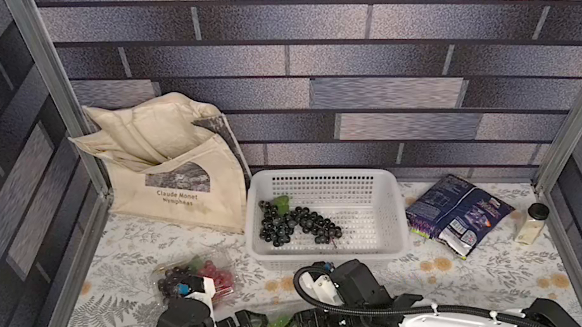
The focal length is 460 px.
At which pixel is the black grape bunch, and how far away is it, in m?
(278, 219), 1.047 m
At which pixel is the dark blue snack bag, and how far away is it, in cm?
(464, 217), 110.7 cm
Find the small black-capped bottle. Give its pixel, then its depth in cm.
(536, 214), 104.3 cm
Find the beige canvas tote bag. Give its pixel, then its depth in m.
(192, 173), 1.083 m
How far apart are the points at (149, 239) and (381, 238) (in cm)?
56.5
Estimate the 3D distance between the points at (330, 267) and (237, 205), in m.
0.361
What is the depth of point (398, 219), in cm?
103.2
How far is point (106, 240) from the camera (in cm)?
111.6
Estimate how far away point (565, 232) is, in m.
1.190
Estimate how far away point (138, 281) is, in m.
1.046
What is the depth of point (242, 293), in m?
1.023
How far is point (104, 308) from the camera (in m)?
0.997
